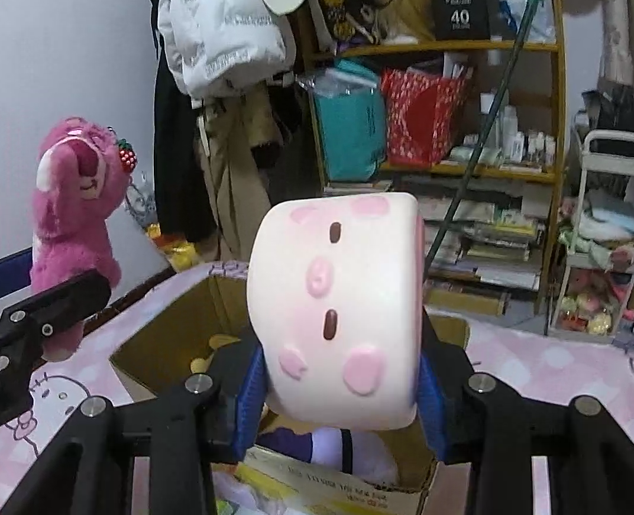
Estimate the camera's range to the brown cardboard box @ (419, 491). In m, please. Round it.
0.15 m
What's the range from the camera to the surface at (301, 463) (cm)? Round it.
17 cm
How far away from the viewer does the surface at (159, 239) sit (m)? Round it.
1.14 m
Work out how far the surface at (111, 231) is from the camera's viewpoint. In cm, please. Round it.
114 cm
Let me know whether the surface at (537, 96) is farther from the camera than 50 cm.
yes
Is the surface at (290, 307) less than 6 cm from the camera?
no
